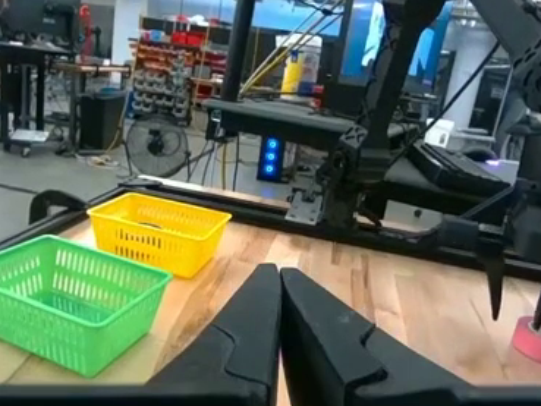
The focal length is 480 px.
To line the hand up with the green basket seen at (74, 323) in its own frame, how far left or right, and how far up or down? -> left: 5.7 inches and down: 6.6 inches
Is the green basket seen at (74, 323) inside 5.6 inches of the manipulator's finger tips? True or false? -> false
